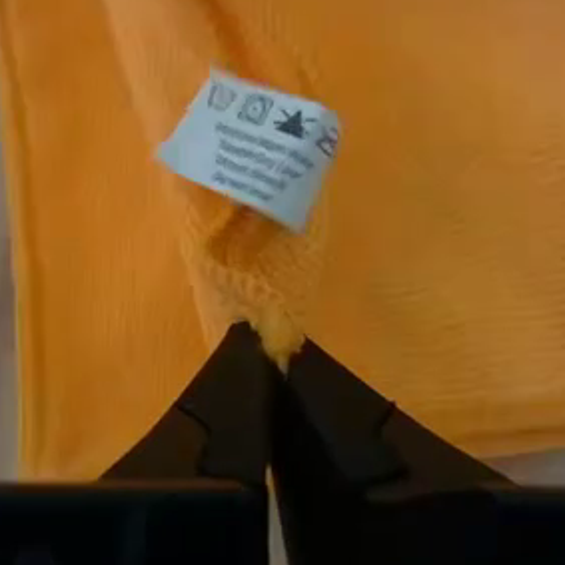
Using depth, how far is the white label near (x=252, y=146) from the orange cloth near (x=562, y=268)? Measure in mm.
It comes to 66 millimeters.
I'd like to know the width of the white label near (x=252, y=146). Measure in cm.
Around 2.7 centimeters, I'd say.
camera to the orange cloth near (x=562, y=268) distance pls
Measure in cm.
Looks like 12.4 centimeters.
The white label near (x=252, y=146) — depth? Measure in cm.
It's about 11.2 centimeters away.
